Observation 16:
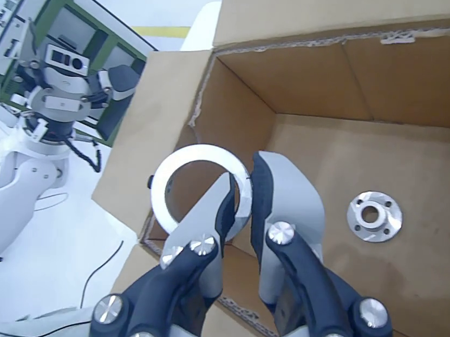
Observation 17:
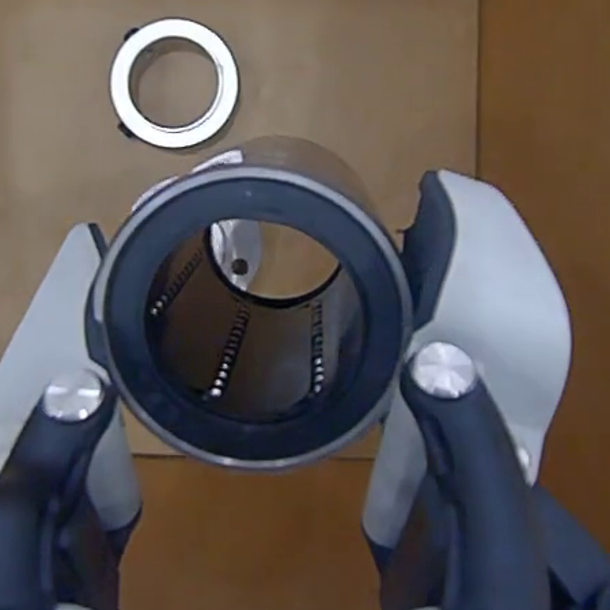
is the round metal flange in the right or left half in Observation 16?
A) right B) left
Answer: A
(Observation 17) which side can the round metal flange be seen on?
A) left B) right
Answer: A
